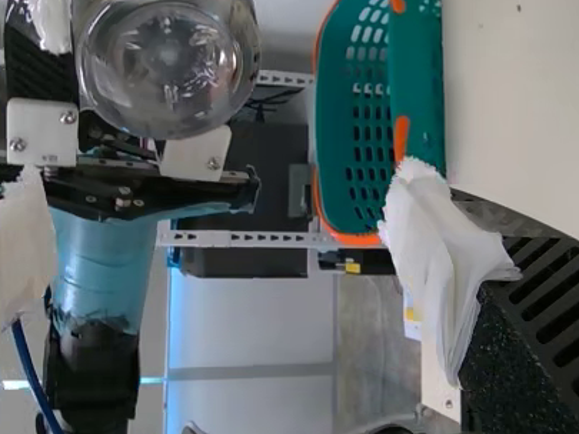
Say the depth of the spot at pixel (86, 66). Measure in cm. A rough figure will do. 17 centimetres.
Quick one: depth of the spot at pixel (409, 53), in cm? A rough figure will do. 65 centimetres.
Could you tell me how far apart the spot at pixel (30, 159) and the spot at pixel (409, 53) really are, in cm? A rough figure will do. 49 centimetres.
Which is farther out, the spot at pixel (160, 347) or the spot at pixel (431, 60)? The spot at pixel (160, 347).
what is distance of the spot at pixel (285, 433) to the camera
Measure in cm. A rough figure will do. 266 centimetres.
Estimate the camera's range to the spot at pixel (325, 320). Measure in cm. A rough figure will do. 271 centimetres.
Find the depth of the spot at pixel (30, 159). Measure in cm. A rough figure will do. 27 centimetres.
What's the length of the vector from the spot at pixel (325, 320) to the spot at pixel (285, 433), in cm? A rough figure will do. 56 centimetres.
